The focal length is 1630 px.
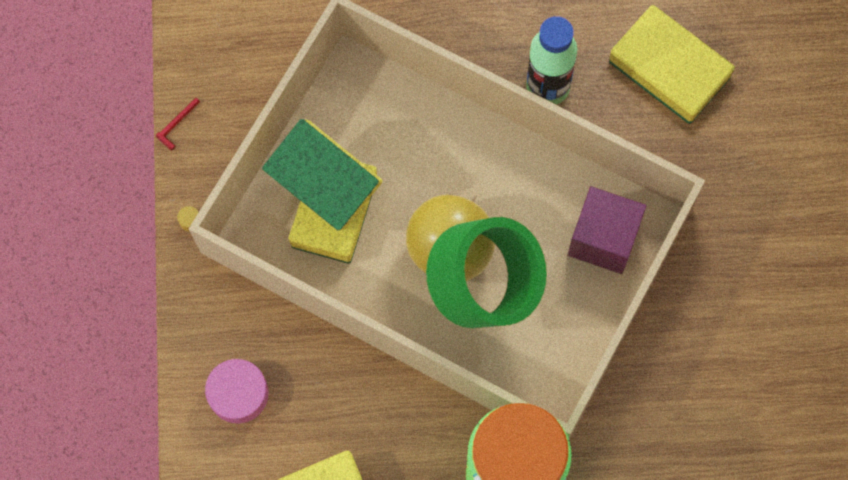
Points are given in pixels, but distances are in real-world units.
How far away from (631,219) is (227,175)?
1.193 feet

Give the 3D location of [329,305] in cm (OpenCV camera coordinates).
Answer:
(-8.3, 5.7, 142.2)

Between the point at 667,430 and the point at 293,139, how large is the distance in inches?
16.67

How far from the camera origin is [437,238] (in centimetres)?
141.2

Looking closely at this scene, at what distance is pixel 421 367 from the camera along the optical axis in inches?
57.36

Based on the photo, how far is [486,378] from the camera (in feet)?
4.825

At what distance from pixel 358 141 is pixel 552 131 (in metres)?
0.183

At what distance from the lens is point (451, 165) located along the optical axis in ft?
5.023

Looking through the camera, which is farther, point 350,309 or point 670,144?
point 670,144

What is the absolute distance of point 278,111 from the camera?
1.497 metres

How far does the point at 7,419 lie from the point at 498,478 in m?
1.283

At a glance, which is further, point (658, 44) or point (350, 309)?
point (658, 44)

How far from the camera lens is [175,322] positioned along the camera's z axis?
1.493 m

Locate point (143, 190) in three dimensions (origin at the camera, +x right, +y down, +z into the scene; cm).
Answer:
(-42.9, -7.6, 249.2)

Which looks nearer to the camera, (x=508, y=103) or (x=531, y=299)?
(x=531, y=299)

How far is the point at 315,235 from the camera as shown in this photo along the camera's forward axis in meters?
1.483

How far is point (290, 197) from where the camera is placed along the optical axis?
5.000 ft
